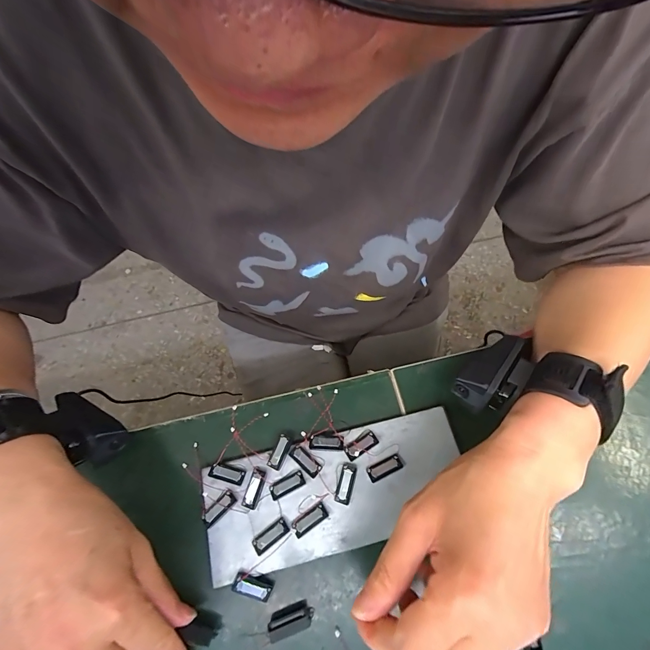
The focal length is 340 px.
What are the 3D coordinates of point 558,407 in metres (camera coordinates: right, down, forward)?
(0.141, 0.050, 0.203)

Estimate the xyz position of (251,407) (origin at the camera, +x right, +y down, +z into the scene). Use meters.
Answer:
(-0.064, 0.071, 0.291)

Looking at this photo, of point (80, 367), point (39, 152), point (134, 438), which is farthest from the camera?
point (80, 367)

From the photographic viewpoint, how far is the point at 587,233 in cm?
25.3

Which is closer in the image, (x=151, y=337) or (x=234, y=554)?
(x=234, y=554)

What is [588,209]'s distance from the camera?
24.3 cm

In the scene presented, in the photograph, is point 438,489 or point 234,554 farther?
point 234,554

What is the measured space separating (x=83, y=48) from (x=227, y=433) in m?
0.265

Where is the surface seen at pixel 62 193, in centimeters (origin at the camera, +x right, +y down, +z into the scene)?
(-18.1, -9.0, 23.1)

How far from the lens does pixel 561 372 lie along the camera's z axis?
21.6 cm

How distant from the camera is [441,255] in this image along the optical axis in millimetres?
342

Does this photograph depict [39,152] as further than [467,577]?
Yes

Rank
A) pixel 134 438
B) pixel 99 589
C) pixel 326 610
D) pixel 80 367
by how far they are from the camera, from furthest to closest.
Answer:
pixel 80 367 → pixel 134 438 → pixel 326 610 → pixel 99 589

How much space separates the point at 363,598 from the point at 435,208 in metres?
0.268

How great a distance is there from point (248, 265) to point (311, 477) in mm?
186

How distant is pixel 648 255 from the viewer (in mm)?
246

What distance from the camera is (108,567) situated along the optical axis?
194 mm

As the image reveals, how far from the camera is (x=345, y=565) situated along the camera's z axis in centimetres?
24.4

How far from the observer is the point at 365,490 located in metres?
0.260

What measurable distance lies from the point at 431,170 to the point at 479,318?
944mm

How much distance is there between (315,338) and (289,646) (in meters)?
0.316

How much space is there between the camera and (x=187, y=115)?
0.658 ft

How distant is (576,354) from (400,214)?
0.535ft
